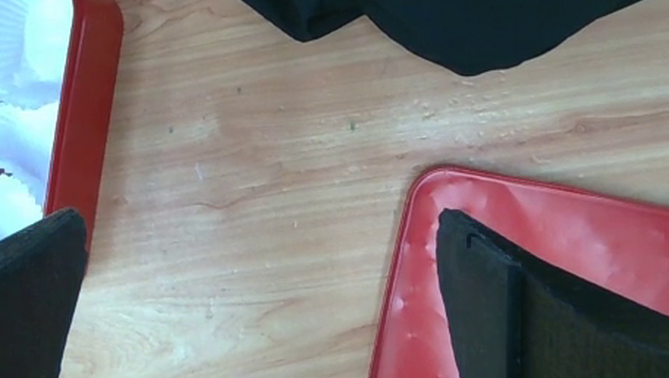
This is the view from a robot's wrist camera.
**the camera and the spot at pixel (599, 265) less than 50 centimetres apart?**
Yes

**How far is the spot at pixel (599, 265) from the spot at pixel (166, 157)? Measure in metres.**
0.248 metres

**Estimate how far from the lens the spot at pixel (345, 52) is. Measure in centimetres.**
34.8 centimetres

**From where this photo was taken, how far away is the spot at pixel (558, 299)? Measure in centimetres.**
9.4 centimetres

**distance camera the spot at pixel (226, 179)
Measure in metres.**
0.359 metres

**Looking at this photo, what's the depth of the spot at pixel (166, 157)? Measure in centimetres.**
35.8 centimetres

